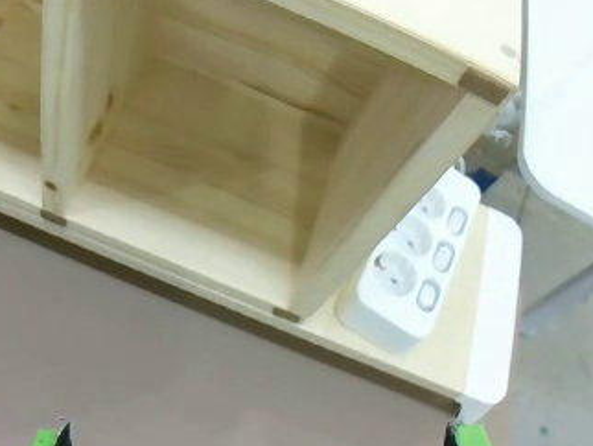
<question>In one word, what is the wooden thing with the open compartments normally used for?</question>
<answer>Storage</answer>
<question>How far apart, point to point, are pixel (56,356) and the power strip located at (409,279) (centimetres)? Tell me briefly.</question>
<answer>~28.0 centimetres</answer>
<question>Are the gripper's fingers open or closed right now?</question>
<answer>The gripper is open, with its two green-tipped fingers spread far apart.</answer>
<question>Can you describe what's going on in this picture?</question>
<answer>A light wooden shelf unit with open compartments sits at an angle, with a white multi-socket unit beside it. Two green gripper tips show at the bottom edge over a plain brownish-grey surface, and part of a white surface is visible at the upper right.</answer>
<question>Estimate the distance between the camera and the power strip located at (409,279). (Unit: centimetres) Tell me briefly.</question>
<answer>51.3 centimetres, roughly.</answer>
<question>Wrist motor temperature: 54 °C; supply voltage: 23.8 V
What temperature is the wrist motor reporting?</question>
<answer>54 °C</answer>
